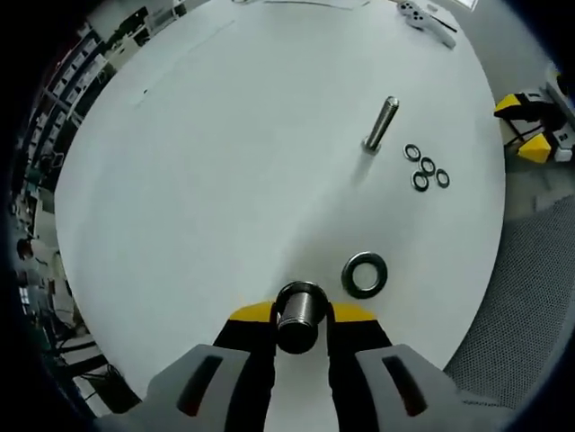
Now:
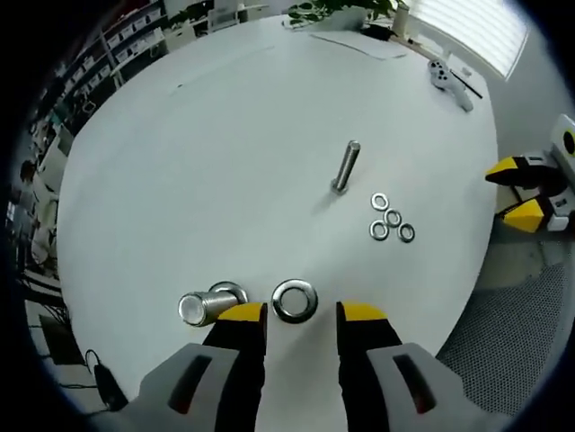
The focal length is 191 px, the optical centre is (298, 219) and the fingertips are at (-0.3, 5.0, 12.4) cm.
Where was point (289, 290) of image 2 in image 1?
[357, 265]
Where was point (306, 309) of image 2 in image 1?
[377, 280]
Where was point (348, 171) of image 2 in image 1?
[383, 128]
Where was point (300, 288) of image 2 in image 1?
[367, 260]
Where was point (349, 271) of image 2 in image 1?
[406, 228]
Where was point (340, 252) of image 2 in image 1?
[393, 211]
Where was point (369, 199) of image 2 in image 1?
[402, 151]
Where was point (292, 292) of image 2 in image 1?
[360, 266]
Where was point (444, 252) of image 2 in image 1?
[475, 191]
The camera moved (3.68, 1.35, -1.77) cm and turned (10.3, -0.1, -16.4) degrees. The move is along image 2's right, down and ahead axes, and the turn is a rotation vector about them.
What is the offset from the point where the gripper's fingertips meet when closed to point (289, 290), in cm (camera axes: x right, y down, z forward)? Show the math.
Match in image 1: (357, 265)
Lens distortion: small
Corrected for the turn = (357, 265) rotated by (-10.3, 0.1, 16.4) degrees = (340, 319)
Parallax in x = 340 - 289 = 51 px
Pixels from centre = 340 - 298 = 42 px
Depth = (focal length * move right - pixels from centre * move ahead) / parallax = (191 * 3.68 - 42 * (-1.77)) / 51 = (702.88 - (-74.34)) / 51 = 777.22 / 51 = 15.2 cm
Right of the camera ~ -0.7 cm
Down from the camera ~ 6.0 cm
Offset = (right, down, depth) - fingertips = (-0.7, 6.0, 15.2) - (-0.3, 5.0, 12.4) = (-0.4, 1.0, 2.8) cm
If I closed now, would that point be between the fingertips? no
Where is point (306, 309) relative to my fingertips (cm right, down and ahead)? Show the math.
Match in image 1: (377, 280)
Lens distortion: too large to triangulate
Estimated depth ~ 13.9 cm
Right of the camera ~ 0.7 cm
Down from the camera ~ 7.1 cm
Offset = (right, down, depth) - fingertips = (0.7, 7.1, 13.9) - (-0.3, 5.0, 12.4) = (1.0, 2.1, 1.5) cm
If I closed now, would that point be between the fingertips? no
